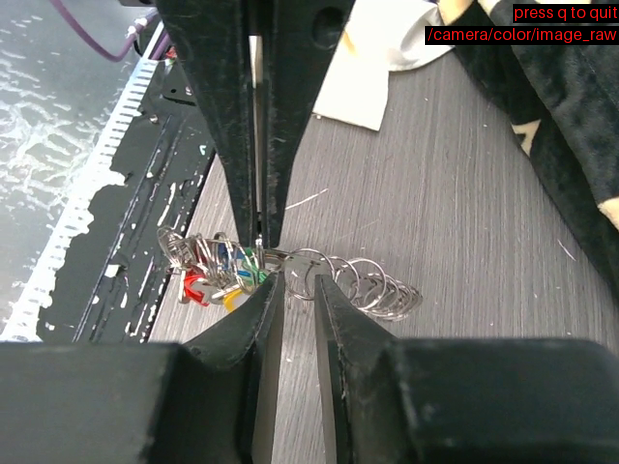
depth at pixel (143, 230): 0.380 m.
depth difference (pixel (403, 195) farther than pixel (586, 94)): 0.097 m.
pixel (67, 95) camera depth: 0.440 m.
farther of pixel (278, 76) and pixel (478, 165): Pixel (478, 165).
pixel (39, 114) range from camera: 0.429 m.
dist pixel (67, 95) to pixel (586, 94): 0.525 m.
